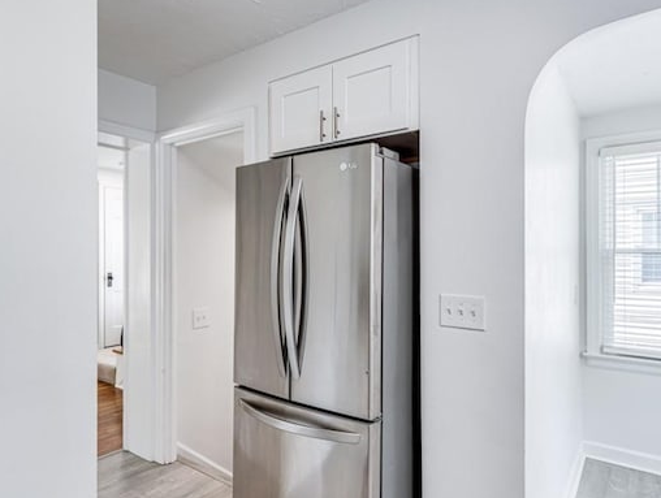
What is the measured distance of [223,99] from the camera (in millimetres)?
2517

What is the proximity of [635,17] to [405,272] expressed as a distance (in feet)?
3.65

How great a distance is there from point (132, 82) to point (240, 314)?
177 centimetres

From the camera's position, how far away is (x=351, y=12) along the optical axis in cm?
198

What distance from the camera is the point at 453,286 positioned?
1707 millimetres

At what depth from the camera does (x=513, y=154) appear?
1577mm

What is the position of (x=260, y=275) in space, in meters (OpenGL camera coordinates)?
(-0.31, -0.11, -1.96)

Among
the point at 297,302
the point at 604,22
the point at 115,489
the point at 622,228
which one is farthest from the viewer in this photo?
the point at 622,228

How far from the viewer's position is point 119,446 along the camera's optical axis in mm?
3137

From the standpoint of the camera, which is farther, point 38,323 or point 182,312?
point 182,312

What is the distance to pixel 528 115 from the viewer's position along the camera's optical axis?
1.57m

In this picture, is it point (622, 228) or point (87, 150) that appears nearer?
point (87, 150)

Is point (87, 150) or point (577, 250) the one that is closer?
point (87, 150)

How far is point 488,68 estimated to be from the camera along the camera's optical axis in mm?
1629

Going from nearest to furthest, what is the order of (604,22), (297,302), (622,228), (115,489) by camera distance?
(604,22), (297,302), (115,489), (622,228)

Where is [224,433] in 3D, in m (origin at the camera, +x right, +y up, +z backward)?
(-0.76, -1.32, -3.20)

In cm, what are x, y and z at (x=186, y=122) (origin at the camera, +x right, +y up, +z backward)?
(-88, 78, -272)

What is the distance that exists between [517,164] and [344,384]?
1.01 m

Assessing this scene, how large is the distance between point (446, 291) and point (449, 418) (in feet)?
1.57

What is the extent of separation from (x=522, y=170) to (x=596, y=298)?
2.09 m

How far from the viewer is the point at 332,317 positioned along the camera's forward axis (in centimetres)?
172

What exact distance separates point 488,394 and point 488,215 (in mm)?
650

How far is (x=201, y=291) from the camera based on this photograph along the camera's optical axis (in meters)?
3.07
